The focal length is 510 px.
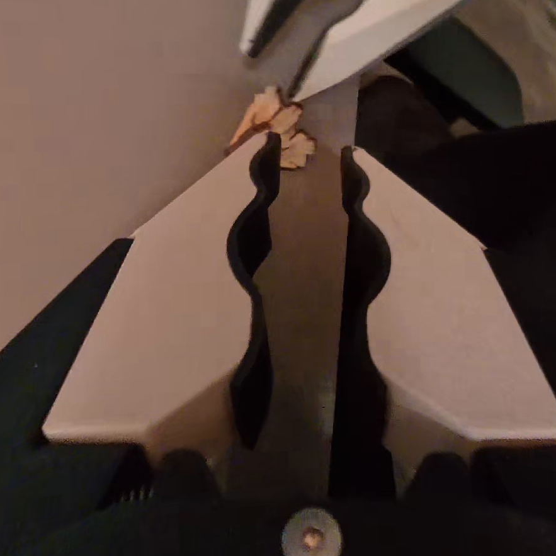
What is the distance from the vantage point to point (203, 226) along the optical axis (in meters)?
0.100

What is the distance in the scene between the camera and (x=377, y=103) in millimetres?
305

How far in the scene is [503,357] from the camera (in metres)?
0.074

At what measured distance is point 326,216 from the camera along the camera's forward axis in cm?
19.3

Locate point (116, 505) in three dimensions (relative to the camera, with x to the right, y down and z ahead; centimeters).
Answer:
(-1.8, 2.4, 6.4)

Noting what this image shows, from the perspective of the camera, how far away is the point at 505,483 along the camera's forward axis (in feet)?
0.205

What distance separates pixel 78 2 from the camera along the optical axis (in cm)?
16.3

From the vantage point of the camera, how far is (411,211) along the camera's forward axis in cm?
10.1

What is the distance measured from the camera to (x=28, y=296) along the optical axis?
0.135 metres

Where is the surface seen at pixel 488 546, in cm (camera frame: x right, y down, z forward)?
(2.1, 2.6, 5.3)

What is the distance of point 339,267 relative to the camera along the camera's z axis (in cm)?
18.9

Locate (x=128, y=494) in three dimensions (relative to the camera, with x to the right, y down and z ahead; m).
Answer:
(-0.017, 0.024, 0.067)
